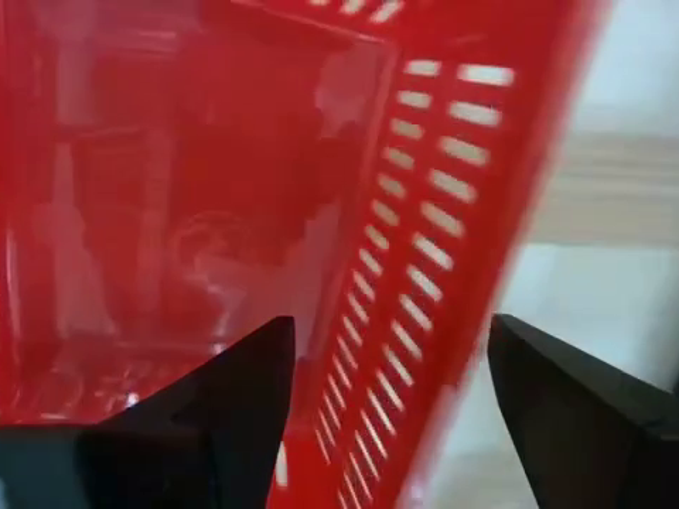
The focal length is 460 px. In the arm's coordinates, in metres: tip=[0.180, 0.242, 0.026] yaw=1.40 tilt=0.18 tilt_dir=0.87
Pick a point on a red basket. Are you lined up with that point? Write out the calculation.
Red basket: pixel (191, 167)
Going straight down, the gripper lands at: (359, 261)
Gap right in the picture ≈ -0.050 m
Gap up in the picture ≈ 0.026 m
Picture right, in the arm's axes = (cos(yaw), sin(yaw)) = (cos(1.40), sin(1.40)) = (0.170, 0.985)
Picture up, in the arm's axes = (-sin(yaw), cos(yaw)) = (-0.985, 0.170)
Move = gap right × picture right + gap up × picture up = -0.050 × (0.170, 0.985) + 0.026 × (-0.985, 0.170) = (-0.034, -0.045) m
Goal = tip + move = (0.180, 0.242) + (-0.034, -0.045) = (0.146, 0.197) m
Length of the move = √((-0.034)² + (-0.045)²) = 0.056 m
Lined up (within 0.02 m)? 0.056 ≥ 0.02, so no
